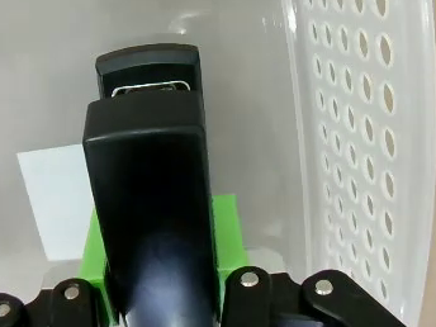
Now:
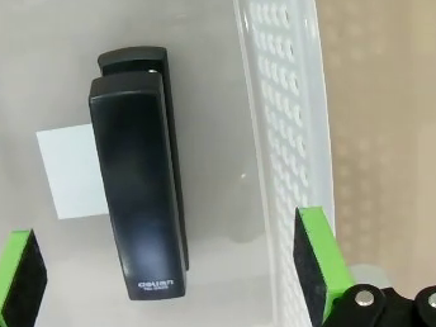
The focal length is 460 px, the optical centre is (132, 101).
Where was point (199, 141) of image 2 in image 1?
[231, 165]
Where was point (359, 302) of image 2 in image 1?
on the gripper
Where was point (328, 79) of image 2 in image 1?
hidden
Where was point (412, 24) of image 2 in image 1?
out of view
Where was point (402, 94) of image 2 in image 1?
out of view
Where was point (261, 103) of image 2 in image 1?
[313, 117]
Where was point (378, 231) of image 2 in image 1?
[432, 265]
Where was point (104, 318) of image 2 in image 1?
out of view
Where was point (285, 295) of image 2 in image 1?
out of view
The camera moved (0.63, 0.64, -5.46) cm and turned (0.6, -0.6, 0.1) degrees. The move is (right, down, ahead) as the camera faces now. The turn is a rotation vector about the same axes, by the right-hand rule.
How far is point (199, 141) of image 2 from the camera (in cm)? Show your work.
Match in image 1: (231, 165)
Lens distortion: small
Corrected for the turn = (231, 165) rotated by (-0.6, 0.6, -0.1) degrees = (236, 170)
Parallax in x = 236 - 199 = 37 px
Pixels from centre = 236 - 132 = 104 px
Depth = (focal length * move right - pixels from centre * move ahead) / parallax = (460 * 0.63 - 104 * (-5.46)) / 37 = (289.8 - (-567.84)) / 37 = 857.64 / 37 = 23.2 cm
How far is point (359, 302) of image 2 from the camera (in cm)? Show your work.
Match in image 1: it moves with the camera, so can't triangulate
Depth by eye ≈ 8.9 cm
